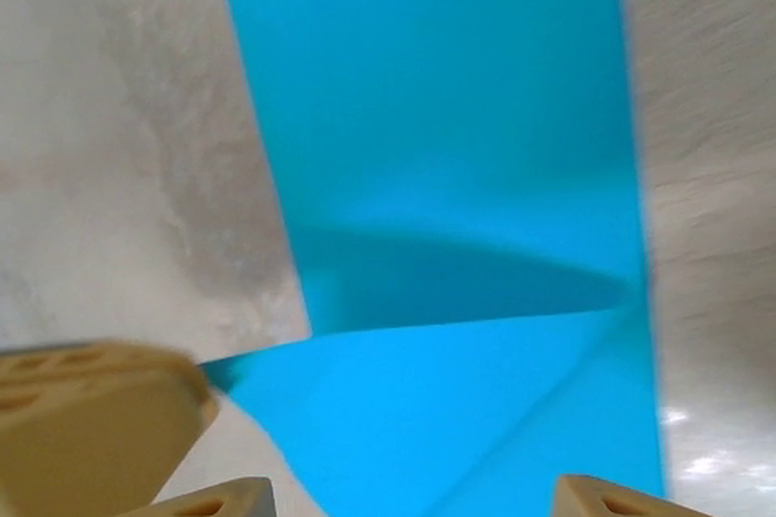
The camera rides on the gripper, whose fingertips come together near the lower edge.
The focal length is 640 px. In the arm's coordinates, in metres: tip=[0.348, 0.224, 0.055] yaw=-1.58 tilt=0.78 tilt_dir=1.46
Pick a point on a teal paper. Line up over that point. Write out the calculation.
Teal paper: pixel (434, 44)
Spot straight below the gripper: (574, 389)
Offset right in the picture ≈ -0.036 m
Offset up in the picture ≈ 0.062 m
Picture right, in the arm's axes = (cos(yaw), sin(yaw)) = (cos(-1.58), sin(-1.58)) = (-0.009, -1.000)
Picture up, in the arm's axes = (-sin(yaw), cos(yaw)) = (1.000, -0.009)
Move = offset right * picture right + offset up * picture up = -0.036 * (-0.009, -1.000) + 0.062 * (1.000, -0.009) = (0.062, 0.035) m
Target = tip + move = (0.348, 0.224) + (0.062, 0.035) = (0.410, 0.259) m
Length of the move = sqrt(0.062^2 + 0.035^2) = 0.071 m
Lined up before the move (within 0.02 m)? 0.071 >= 0.02, so no
